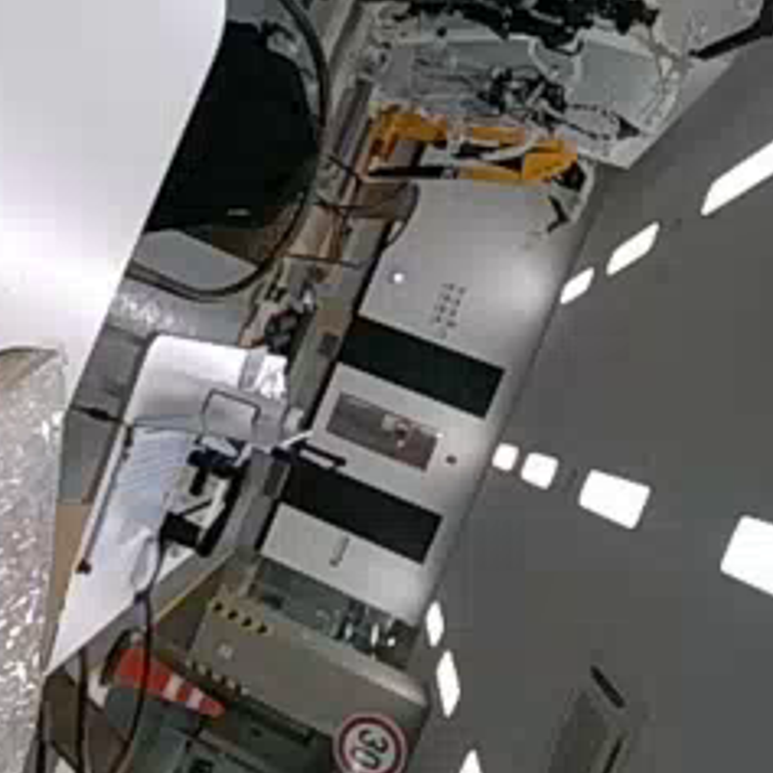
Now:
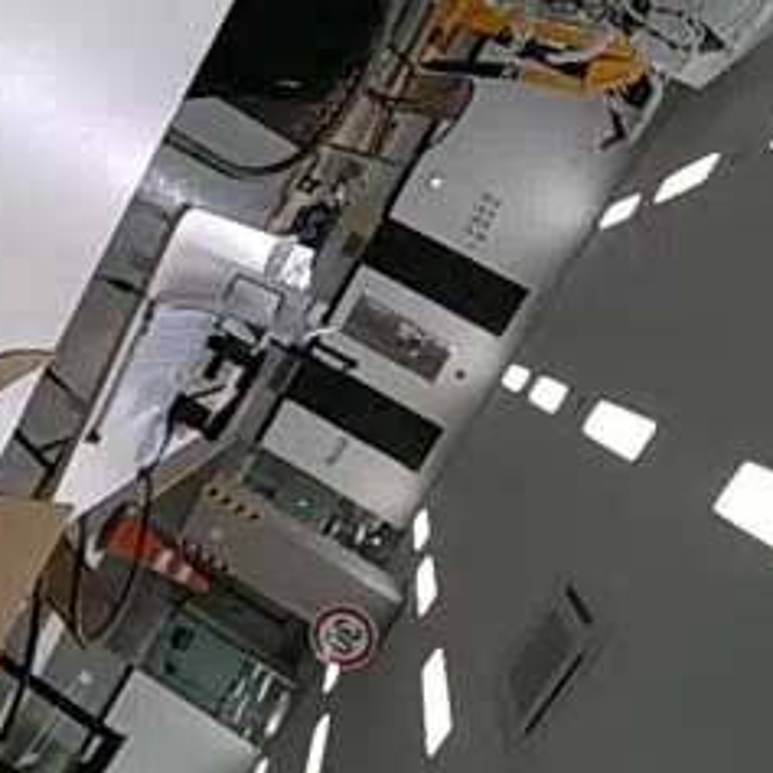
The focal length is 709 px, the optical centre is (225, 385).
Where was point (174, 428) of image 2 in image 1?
[166, 548]
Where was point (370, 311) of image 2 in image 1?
[351, 407]
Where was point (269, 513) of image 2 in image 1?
[277, 624]
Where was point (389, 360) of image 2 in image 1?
[377, 453]
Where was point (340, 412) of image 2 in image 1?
[336, 511]
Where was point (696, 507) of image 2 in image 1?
[704, 569]
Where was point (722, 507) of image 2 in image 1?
[730, 566]
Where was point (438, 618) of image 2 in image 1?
[465, 717]
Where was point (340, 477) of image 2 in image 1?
[346, 578]
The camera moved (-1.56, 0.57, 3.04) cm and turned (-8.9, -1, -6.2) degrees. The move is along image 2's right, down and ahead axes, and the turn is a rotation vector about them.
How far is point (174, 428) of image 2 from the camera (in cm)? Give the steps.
Match in image 1: (166, 548)
Lens distortion: small
Corrected for the turn = (166, 548) rotated by (8.9, 1, 6.2) degrees = (169, 429)
Parallax in x = 169 - 174 = -5 px, too small to triangulate
Depth by eye: about 158.2 cm
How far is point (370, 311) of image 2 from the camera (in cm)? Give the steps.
Match in image 1: (351, 407)
Lens distortion: small
Corrected for the turn = (351, 407) rotated by (8.9, 1, 6.2) degrees = (367, 311)
Parallax in x = 367 - 370 = -3 px, too small to triangulate
Depth by eye: about 1001.8 cm
